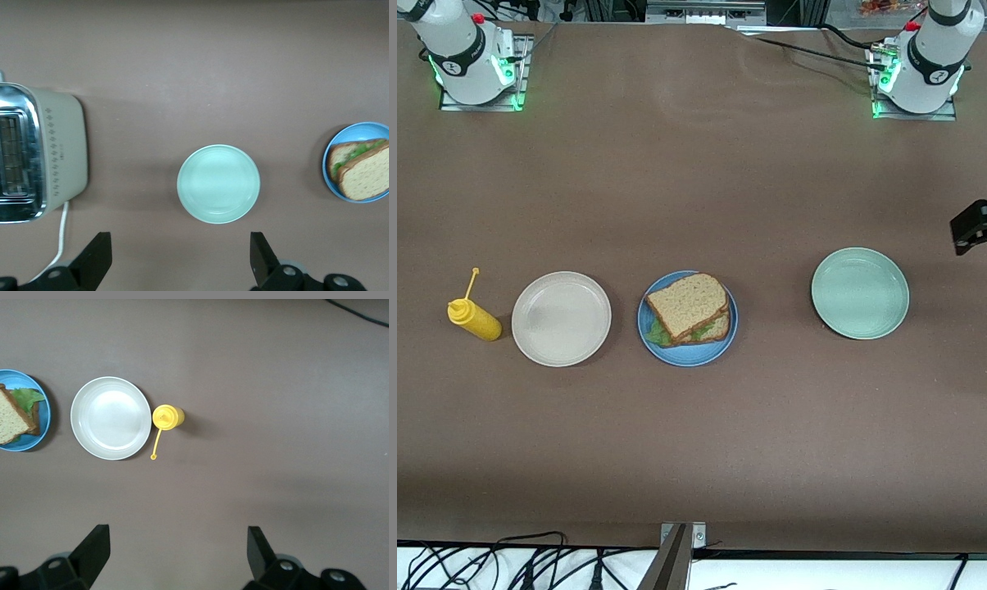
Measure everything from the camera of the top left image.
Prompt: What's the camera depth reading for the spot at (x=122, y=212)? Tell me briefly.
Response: About 23.9 inches.

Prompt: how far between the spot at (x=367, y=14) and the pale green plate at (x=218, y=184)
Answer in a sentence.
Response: It's about 20.8 inches.

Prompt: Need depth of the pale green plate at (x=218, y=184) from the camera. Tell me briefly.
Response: Roughly 23.3 inches from the viewpoint.

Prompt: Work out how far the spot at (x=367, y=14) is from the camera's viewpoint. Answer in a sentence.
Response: It's about 21.4 inches away.

